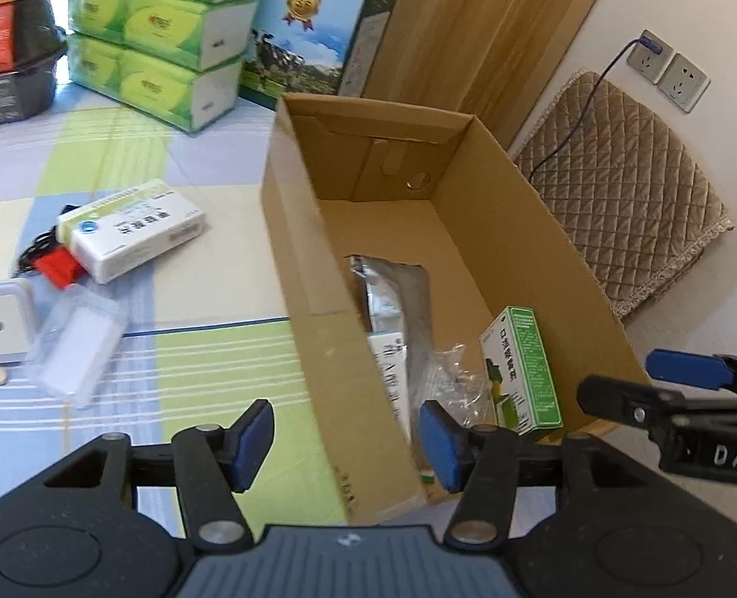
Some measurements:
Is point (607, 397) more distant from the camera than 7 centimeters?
Yes
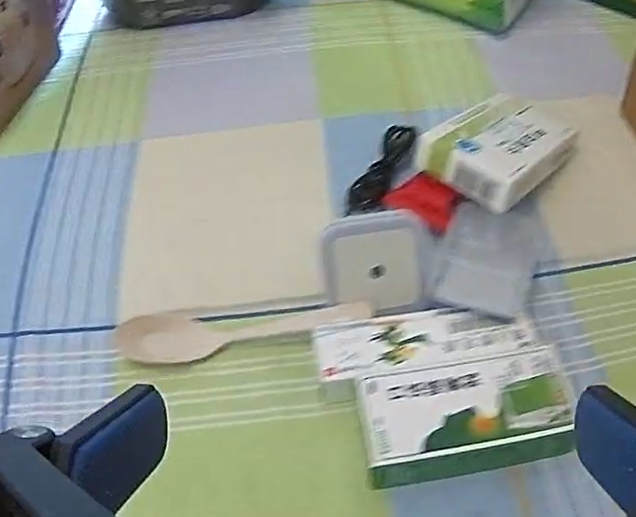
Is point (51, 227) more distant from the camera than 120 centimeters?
No
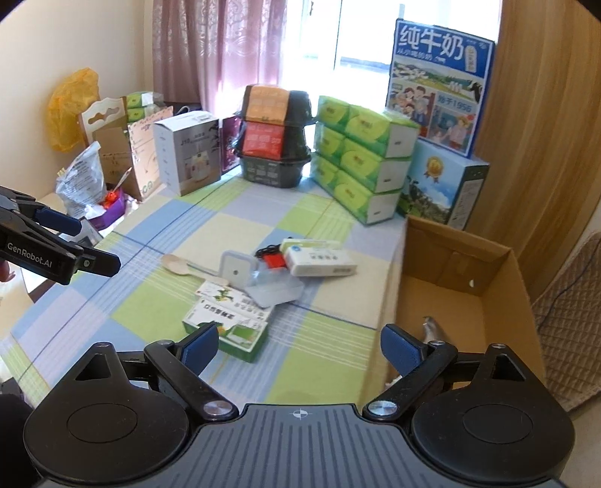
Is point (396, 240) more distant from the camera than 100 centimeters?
No
